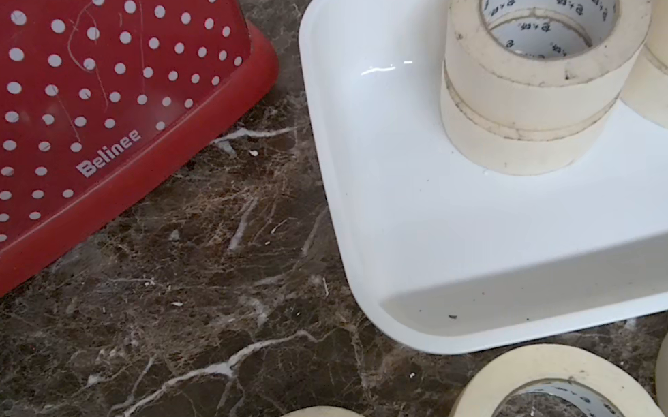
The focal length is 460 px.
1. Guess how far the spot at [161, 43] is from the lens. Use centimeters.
29.6
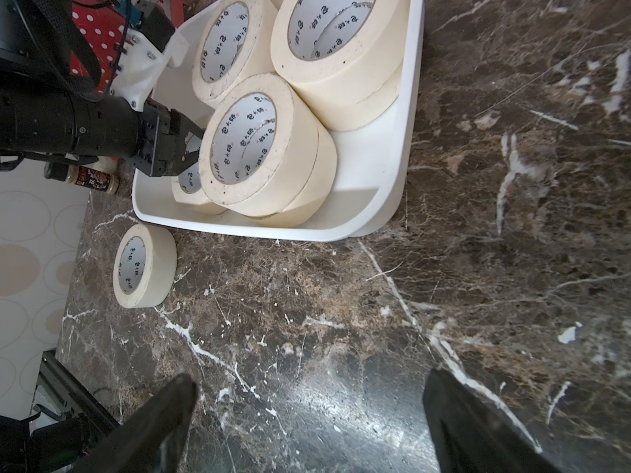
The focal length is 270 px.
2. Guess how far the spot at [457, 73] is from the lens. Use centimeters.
22.3
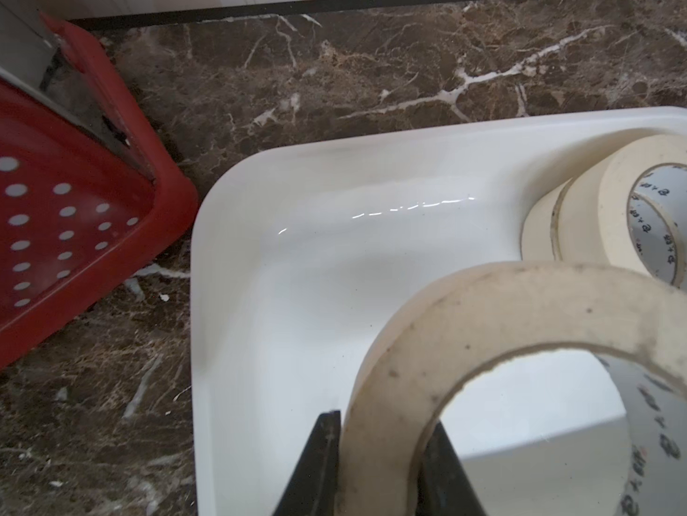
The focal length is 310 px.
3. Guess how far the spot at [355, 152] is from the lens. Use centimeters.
18.5
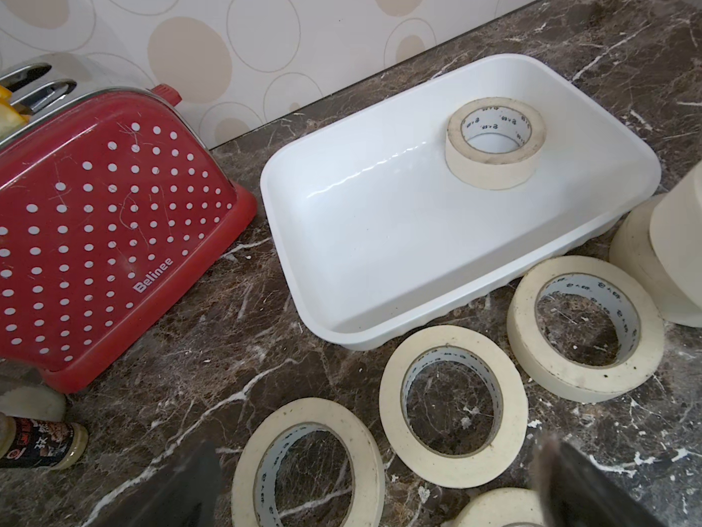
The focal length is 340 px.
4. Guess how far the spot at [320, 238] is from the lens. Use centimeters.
41.0
